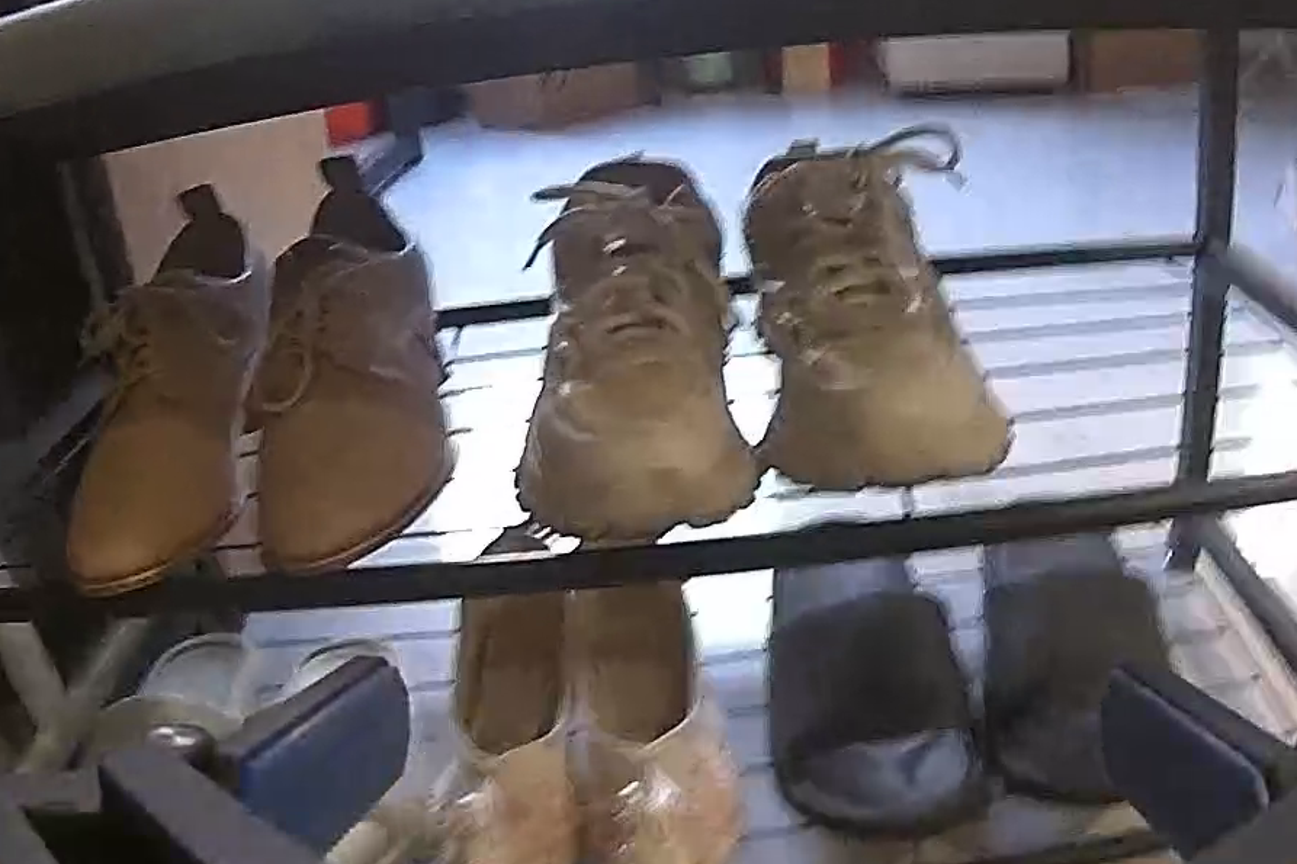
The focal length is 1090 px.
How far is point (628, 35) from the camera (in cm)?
31.1
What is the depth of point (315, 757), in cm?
10.1
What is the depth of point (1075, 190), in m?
1.82
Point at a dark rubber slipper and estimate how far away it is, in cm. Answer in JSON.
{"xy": [867, 693], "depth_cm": 57.2}
